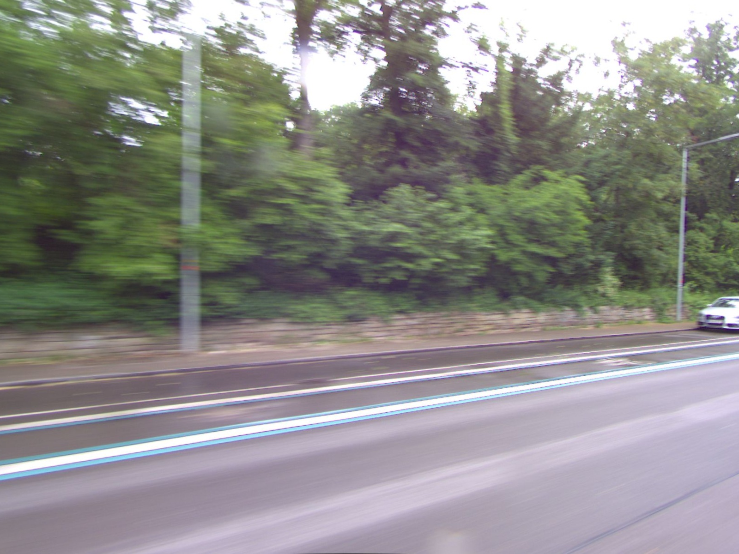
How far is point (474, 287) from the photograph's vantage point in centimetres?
1627

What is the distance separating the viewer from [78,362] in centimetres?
898

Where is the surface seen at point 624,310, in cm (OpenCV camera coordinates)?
(1151, 148, 2098)

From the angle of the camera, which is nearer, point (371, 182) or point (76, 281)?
point (76, 281)

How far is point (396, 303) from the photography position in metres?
14.2

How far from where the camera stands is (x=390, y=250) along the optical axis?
13914 millimetres

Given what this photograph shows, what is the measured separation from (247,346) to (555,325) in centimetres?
1248

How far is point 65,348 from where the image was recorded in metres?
9.33

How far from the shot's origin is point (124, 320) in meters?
10.0

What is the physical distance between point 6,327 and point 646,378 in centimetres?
1204

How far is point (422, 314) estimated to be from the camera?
48.1ft

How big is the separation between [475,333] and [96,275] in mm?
11079

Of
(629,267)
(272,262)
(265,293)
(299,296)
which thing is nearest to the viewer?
(265,293)

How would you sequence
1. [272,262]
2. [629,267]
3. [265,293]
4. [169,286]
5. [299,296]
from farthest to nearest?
[629,267] → [272,262] → [299,296] → [265,293] → [169,286]

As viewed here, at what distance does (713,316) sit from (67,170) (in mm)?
23152

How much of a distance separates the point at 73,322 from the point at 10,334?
3.62ft

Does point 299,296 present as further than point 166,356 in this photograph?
Yes

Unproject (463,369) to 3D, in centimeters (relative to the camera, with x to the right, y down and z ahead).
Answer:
(180, 171, 883)

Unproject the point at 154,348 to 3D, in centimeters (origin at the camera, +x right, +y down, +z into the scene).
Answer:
(-494, 158, 1023)

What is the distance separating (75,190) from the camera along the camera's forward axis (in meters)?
11.8

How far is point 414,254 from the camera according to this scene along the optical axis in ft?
44.9

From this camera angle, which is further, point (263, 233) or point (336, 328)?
point (336, 328)

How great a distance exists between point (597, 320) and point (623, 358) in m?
10.3
